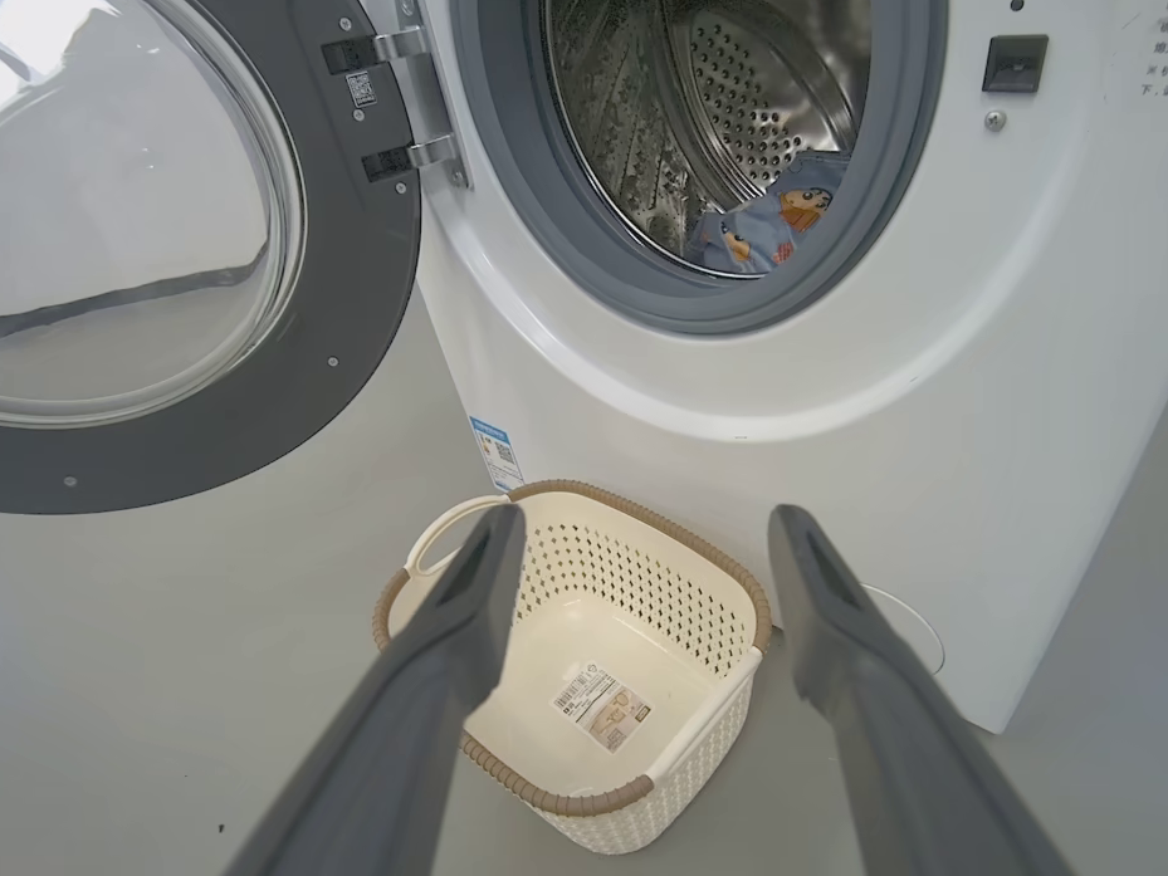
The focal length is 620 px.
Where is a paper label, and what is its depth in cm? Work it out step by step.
Position in the image: (596, 701)
Opposite edges: (571, 680), (634, 732)
Size in the image = sqrt((634 - 571)**2 + (732 - 680)**2) = 82 px
Real size ~ 6.9 cm
Depth = focal length * real size / size in the image = 620 * 6.9 / 82 = 52.2 cm
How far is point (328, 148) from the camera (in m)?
0.411
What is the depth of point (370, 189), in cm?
43.9
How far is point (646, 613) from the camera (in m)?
0.556
